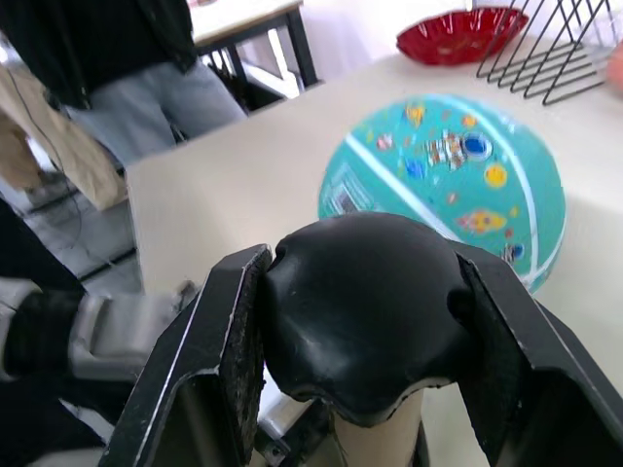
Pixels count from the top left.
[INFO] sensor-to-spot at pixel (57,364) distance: 26 centimeters
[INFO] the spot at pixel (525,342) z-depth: 6 centimeters
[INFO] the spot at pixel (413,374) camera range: 6 centimeters
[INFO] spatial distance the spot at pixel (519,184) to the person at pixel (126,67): 100 centimeters
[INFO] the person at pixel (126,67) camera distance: 93 centimeters
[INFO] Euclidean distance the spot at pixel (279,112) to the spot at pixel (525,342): 74 centimeters
